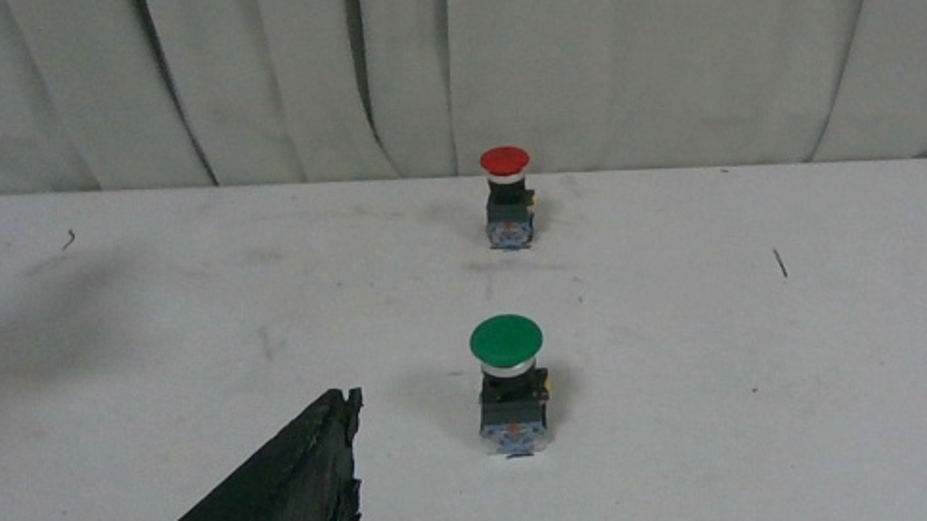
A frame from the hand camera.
The gripper's maximum opening is 6cm. Is the green button at (506, 341) too wide to go between the fingers? Answer in JSON.
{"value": false}
does moving the red-capped button at (506, 159) to the green button at (506, 341) mean bringing it closer to the camera or farther from the camera? Answer in JSON.
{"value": "closer"}
Answer down or up: on screen, which way is the red-capped button at (506, 159) from the green button at (506, 341)? Answer in JSON.
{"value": "up"}
